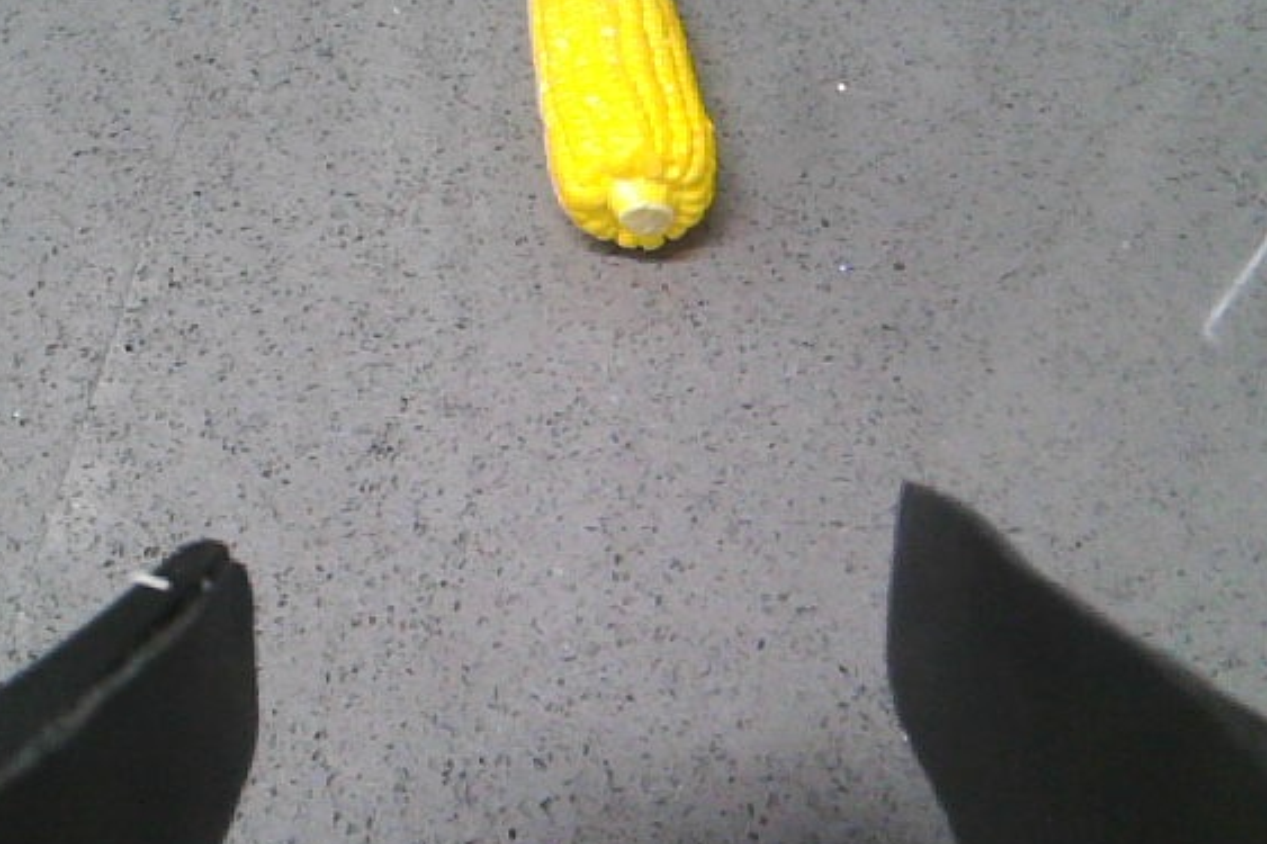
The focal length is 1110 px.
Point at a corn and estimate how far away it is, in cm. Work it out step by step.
Position in the image: (622, 111)
Edges: (535, 65), (684, 42)
Size in pixels = sqrt((684 - 535)^2 + (65 - 42)^2) = 151 px
Actual size ≈ 4.7 cm
Distance = focal length * actual size / size in pixels = 1110 * 4.7 / 151 = 34.5 cm
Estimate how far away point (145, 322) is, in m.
0.328
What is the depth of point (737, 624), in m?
0.279
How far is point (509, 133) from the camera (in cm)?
37.7
